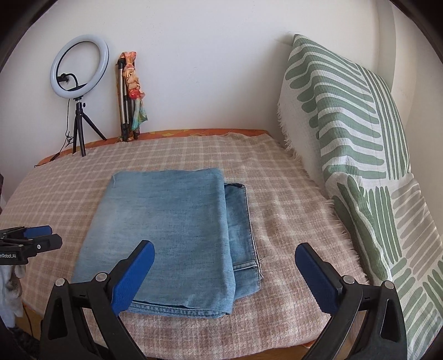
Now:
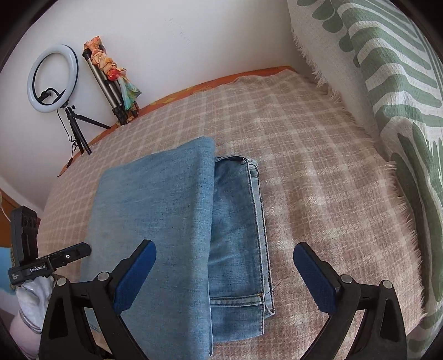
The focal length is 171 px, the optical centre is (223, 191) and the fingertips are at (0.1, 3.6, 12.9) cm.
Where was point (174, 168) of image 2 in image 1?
[196, 182]
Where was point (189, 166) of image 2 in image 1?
[209, 183]
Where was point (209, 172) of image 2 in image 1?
[223, 188]
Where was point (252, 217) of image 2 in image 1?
[246, 217]
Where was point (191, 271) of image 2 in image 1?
[221, 246]
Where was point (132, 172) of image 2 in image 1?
[155, 179]
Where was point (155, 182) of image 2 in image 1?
[180, 188]
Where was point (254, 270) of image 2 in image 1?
[248, 247]
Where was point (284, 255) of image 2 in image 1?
[264, 242]
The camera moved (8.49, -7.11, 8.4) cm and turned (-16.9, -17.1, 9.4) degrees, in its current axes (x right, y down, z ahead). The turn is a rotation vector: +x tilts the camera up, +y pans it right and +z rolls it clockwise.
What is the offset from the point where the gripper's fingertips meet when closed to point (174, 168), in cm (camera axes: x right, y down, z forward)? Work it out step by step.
In image 1: (196, 182)
Lens distortion: small
Without the rotation = (196, 182) rotated by (16.9, 17.1, -9.4) degrees = (242, 130)
Disparity in x = 242 − 174 = 68 px
Pixels from centre = 242 − 223 = 19 px
Depth = (focal length × move right − pixels from centre × move ahead) ÷ disparity = (171 × 8.49 − 19 × 8.4) ÷ 68 = (1451.79 − 159.6) ÷ 68 = 1292.19 ÷ 68 = 19.0 cm
Right of the camera ≈ -5.6 cm
Down from the camera ≈ -2.7 cm
From the fingertips = (right, down, depth) − fingertips = (-5.6, -2.7, 19.0) − (0.1, 3.6, 12.9) = (-5.7, -6.3, 6.1) cm
Between the fingers? no
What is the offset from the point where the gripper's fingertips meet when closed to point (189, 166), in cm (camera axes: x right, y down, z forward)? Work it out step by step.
In image 1: (209, 183)
Lens distortion: small
Without the rotation = (209, 183) rotated by (16.9, 17.1, -9.4) degrees = (256, 128)
Disparity in x = 256 − 189 = 67 px
Pixels from centre = 256 − 223 = 33 px
Depth = (focal length × move right − pixels from centre × move ahead) ÷ disparity = (171 × 8.49 − 33 × 8.4) ÷ 67 = (1451.79 − 277.2) ÷ 67 = 1174.59 ÷ 67 = 17.5 cm
Right of the camera = (x − centre x) × depth ÷ focal length = (189 − 223) × 17.5 ÷ 171 = -3.5 cm
Down from the camera = (y − centre y) × depth ÷ focal length = (166 − 191) × 17.5 ÷ 171 = -2.6 cm
From the fingertips = (right, down, depth) − fingertips = (-3.5, -2.6, 17.5) − (0.1, 3.6, 12.9) = (-3.6, -6.2, 4.6) cm
Between the fingers? no
